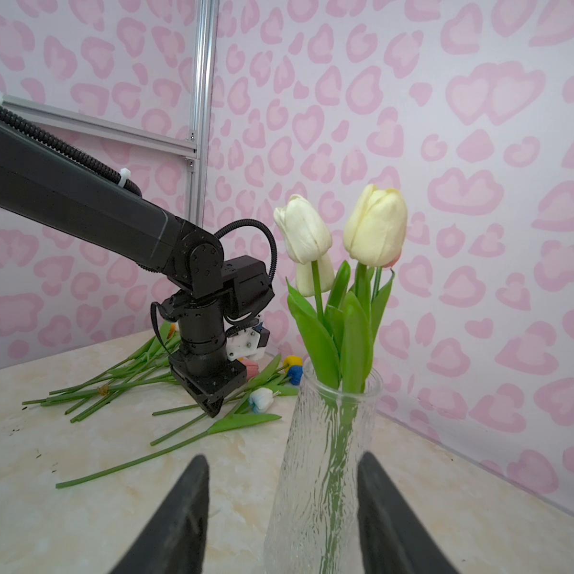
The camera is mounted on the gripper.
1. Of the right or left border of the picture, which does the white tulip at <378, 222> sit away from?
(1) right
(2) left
(2)
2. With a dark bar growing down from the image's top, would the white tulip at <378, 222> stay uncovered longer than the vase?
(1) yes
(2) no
(2)
